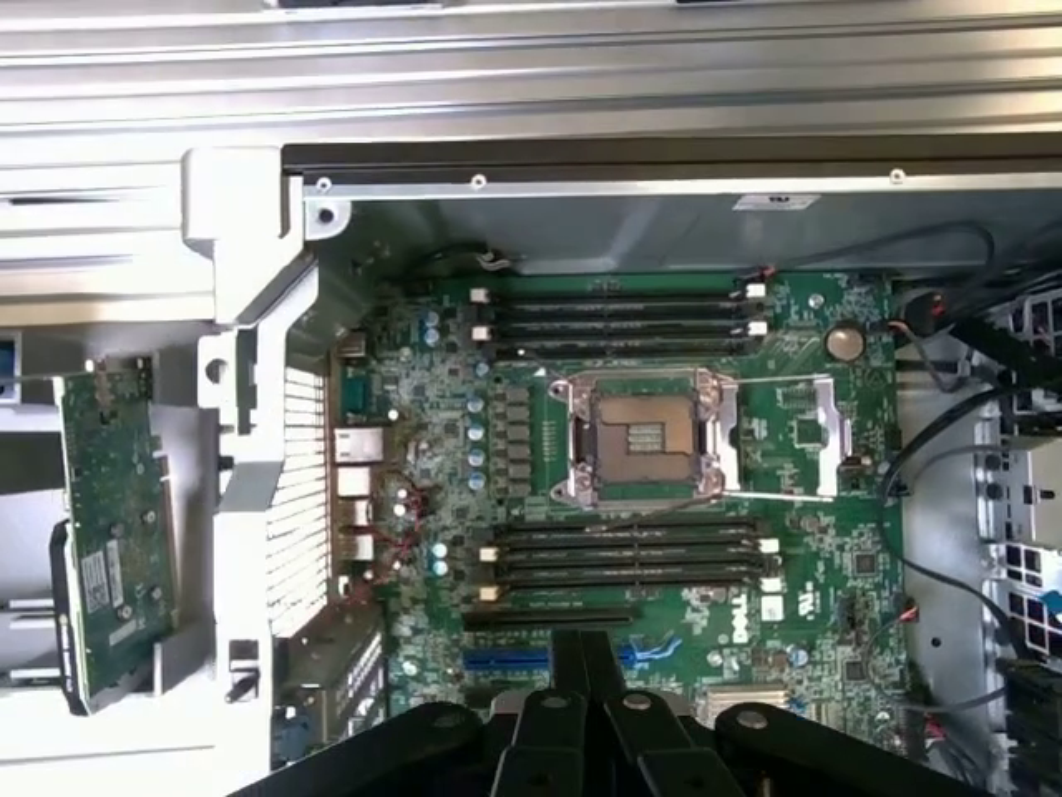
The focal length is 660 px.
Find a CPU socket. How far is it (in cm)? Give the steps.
Pixel: (651, 447)
Edge pixels: (569, 440), (730, 437)
Span in pixels = √((730 - 569)² + (440 - 437)²) = 161 px
Real span ≈ 8.6 cm
Depth = focal length × real span / span in pixels = 660 × 8.6 / 161 = 35.3 cm
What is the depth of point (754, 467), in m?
0.360
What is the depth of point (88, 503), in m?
0.293
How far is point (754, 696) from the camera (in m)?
0.352
